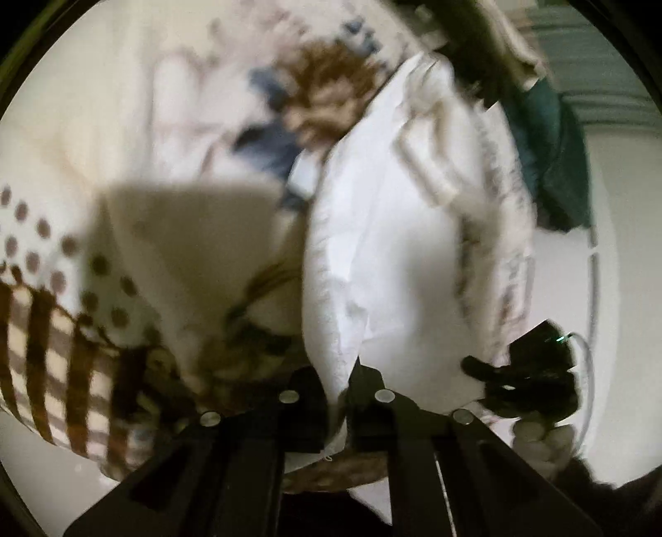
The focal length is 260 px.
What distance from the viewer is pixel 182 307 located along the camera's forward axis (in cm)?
10.3

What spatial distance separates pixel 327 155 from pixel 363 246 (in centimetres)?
6.4

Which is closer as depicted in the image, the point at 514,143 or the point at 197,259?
the point at 197,259

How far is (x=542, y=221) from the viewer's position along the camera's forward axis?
80.7 centimetres

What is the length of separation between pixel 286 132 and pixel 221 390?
5.78 inches

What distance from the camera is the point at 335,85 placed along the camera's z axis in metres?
0.14

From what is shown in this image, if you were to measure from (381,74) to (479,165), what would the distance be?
0.870 ft

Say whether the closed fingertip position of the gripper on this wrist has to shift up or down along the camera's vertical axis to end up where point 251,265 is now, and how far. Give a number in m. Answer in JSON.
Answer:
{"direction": "up", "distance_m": 0.044}

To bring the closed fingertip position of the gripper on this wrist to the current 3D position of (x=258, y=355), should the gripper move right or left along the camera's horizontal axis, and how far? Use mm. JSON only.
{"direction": "left", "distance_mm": 38}

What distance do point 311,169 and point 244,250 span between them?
63 millimetres

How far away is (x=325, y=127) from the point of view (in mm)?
143

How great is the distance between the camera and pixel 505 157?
1.574 feet

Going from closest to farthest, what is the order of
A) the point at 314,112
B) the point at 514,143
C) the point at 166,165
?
the point at 166,165
the point at 314,112
the point at 514,143

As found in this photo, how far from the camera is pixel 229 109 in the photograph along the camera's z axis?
0.335 ft

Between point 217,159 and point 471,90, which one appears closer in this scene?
point 217,159

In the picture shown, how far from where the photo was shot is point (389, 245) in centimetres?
19.2

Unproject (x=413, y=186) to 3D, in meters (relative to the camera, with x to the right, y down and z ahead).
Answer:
(0.072, -0.085, 0.203)

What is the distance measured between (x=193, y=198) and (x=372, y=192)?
118 millimetres

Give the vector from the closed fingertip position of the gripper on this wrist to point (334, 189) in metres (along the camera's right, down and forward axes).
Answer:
(0.002, -0.091, 0.014)

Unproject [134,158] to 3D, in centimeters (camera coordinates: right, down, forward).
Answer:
(-8.6, -5.5, 7.6)

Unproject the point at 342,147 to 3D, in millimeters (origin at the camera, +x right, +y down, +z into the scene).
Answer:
(7, -89, 150)

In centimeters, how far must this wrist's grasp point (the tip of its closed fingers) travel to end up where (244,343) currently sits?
4.5

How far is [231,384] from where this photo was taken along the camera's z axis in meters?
0.12

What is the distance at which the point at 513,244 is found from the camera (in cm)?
51.1

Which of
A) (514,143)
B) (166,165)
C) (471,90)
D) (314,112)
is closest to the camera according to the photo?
(166,165)

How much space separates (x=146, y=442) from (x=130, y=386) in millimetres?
36
